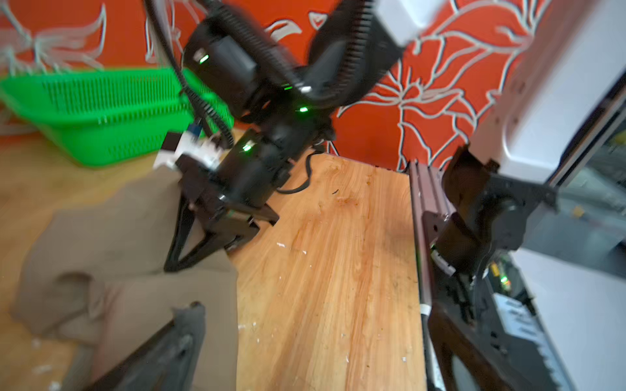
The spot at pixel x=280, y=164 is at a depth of 207 mm.
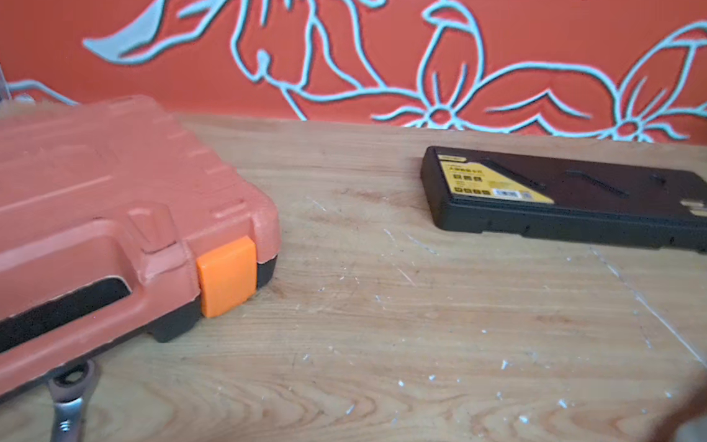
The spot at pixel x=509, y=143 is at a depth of 471 mm.
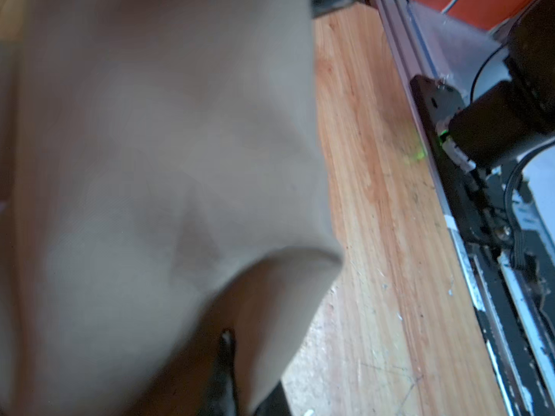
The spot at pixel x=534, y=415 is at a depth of 202 mm.
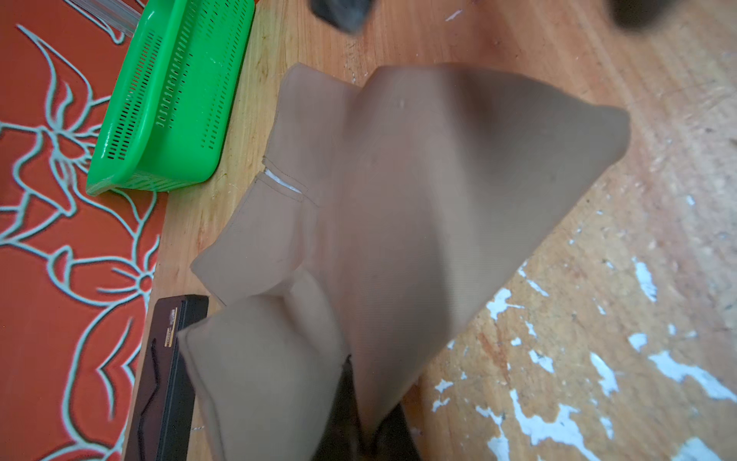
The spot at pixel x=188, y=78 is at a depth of 322 mm.
